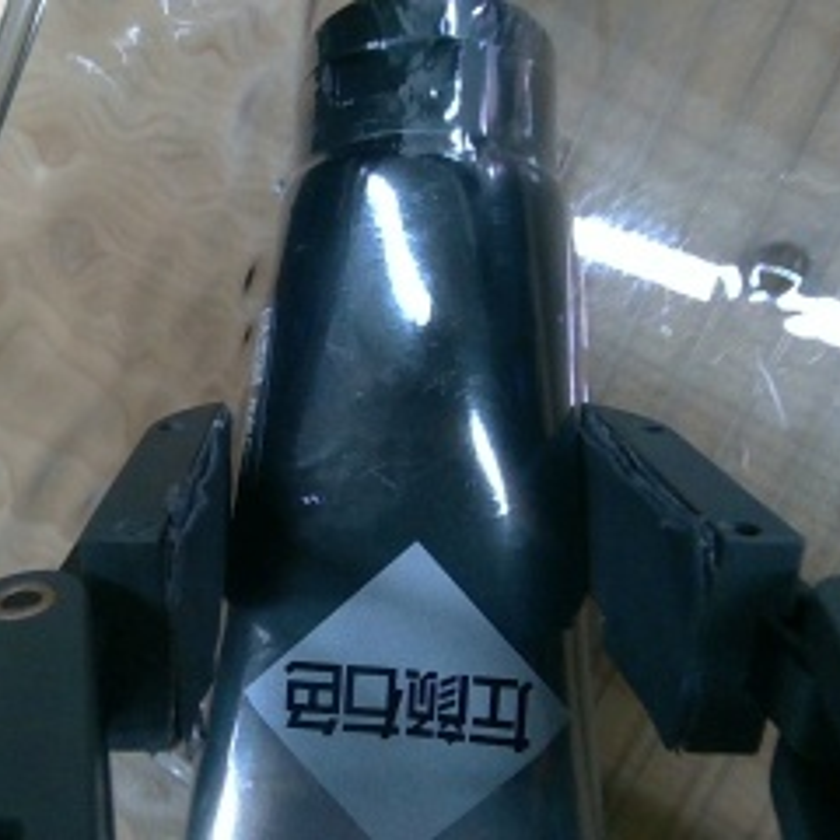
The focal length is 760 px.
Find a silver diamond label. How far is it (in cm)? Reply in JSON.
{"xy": [404, 701], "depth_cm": 7.7}
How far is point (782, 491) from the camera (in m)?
0.116
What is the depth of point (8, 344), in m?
0.094
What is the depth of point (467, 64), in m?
0.088
